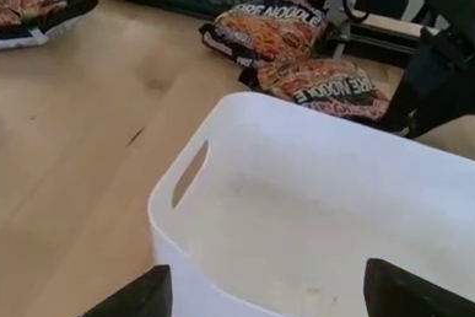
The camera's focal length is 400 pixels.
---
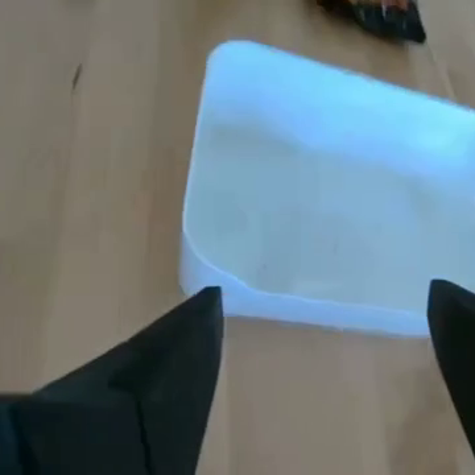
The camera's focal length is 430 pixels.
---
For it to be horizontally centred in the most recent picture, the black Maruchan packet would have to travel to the left.
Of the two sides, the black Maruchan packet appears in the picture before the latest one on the left.
